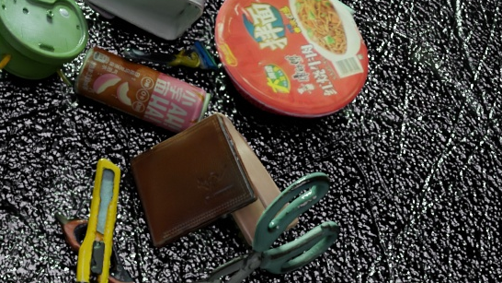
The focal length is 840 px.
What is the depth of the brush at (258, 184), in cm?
91.8
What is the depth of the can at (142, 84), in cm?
95.3
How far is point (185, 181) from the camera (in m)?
0.874
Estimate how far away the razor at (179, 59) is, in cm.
98.2
